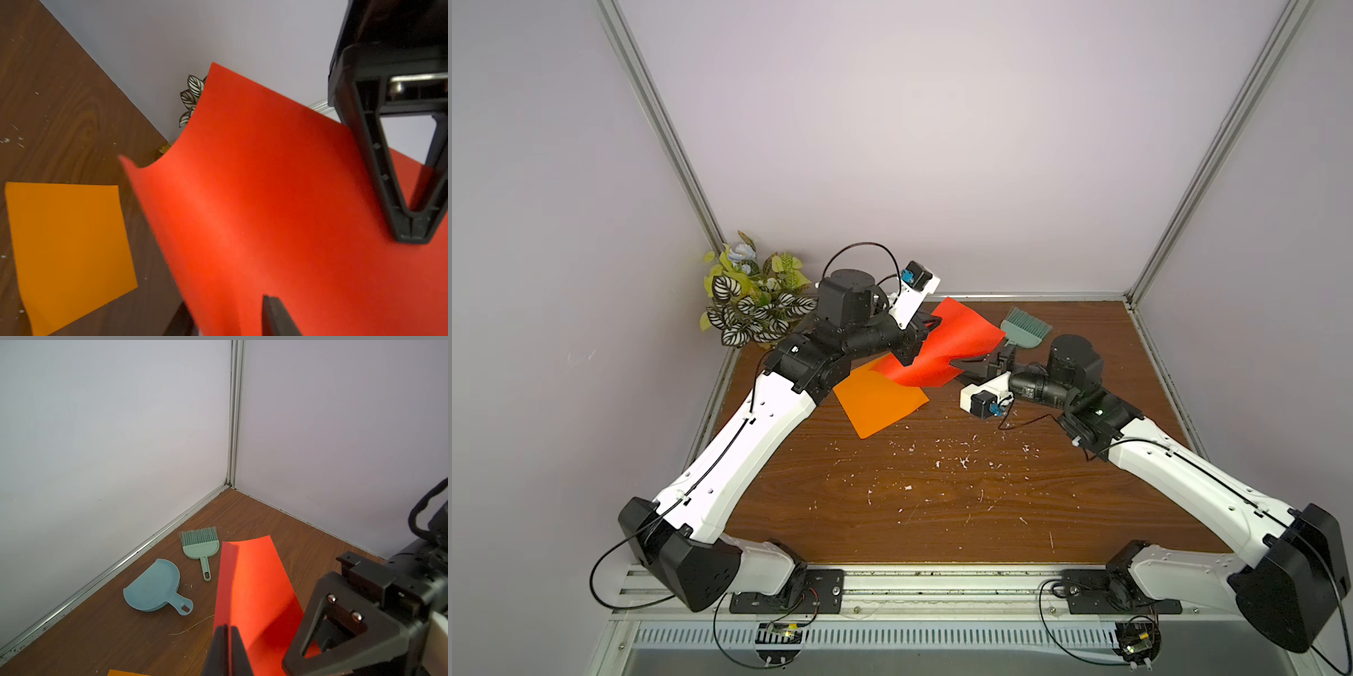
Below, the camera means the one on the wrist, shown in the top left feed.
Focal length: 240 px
estimated 3D distance, the sheet @ x=276, y=201 to the orange square paper @ x=70, y=253 (centimetres)	38.8
estimated depth of the orange square paper @ x=70, y=253 (centimetres)	39.3
viewer distance to the sheet @ x=276, y=201 (centimetres)	14.3
